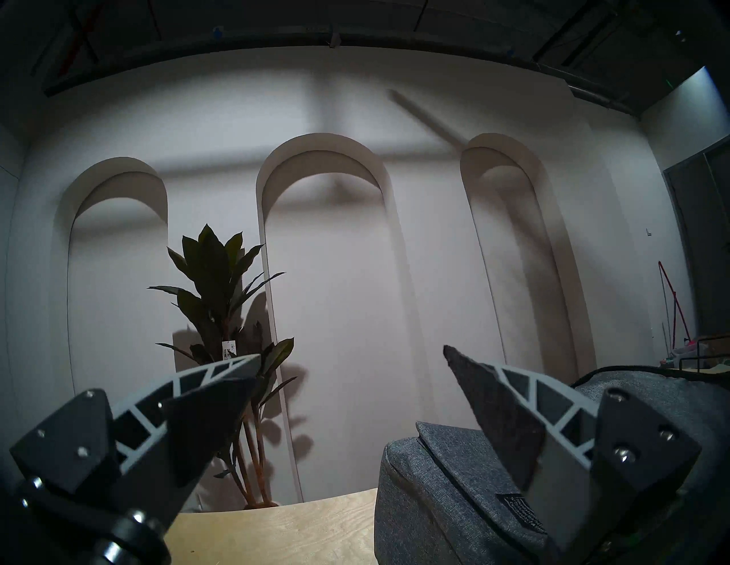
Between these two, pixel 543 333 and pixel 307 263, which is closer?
pixel 307 263

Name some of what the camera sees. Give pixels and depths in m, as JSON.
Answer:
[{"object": "bag", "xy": [454, 493], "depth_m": 0.163}]

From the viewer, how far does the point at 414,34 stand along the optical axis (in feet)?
6.55

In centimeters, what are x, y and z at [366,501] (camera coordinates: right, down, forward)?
(1.0, 34.6, 39.4)

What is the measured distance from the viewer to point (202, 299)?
111.2 centimetres

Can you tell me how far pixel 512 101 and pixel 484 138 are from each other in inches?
20.33

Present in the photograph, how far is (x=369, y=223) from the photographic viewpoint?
5.884ft

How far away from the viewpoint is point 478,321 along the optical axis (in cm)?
159.5

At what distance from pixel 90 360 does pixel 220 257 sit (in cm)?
116.1

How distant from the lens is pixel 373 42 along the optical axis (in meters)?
1.94

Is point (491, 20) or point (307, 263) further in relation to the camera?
point (491, 20)

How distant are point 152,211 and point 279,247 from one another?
2.703ft

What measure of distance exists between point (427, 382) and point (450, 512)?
4.862ft

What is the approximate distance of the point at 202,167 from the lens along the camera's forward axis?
147.2cm

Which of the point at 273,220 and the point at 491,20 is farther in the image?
the point at 491,20

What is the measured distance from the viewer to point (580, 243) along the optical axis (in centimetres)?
186.0

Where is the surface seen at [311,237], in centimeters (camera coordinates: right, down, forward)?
(-30.2, -26.8, 171.1)

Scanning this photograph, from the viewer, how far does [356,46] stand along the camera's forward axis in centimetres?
191.2
